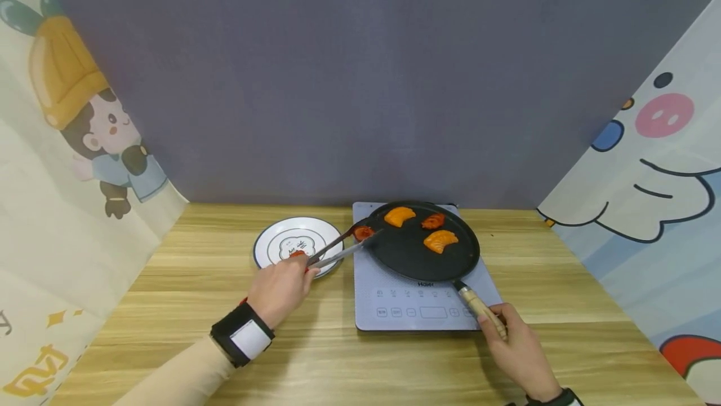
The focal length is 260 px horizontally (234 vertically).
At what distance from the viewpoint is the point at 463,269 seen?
54.0 cm

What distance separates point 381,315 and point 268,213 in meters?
0.424

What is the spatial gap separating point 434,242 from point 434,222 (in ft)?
0.222

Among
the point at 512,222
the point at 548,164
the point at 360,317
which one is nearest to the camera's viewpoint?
the point at 360,317

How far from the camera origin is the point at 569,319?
0.525 metres

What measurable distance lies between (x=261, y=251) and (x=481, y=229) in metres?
0.567

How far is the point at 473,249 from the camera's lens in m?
0.579

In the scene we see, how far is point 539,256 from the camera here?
65.7 cm

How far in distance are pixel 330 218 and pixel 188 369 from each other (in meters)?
0.455

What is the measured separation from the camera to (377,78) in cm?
48.4

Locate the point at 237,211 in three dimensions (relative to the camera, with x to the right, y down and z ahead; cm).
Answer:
(-31.8, 2.4, 69.8)

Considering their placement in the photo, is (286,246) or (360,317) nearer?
(360,317)

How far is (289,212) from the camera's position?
72.0 centimetres

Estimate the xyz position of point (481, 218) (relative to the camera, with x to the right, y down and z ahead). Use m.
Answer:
(0.350, 0.048, 0.745)

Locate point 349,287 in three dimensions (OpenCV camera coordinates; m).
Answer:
(-0.018, 0.193, 0.543)

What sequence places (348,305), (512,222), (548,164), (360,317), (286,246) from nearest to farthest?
(360,317) < (348,305) < (286,246) < (548,164) < (512,222)

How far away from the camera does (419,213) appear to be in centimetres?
64.6

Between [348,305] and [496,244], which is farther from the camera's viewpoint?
[496,244]

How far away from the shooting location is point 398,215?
0.627 meters

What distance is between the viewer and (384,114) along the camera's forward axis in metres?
0.534

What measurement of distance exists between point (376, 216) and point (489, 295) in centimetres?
29.3

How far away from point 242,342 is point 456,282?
36.7 centimetres
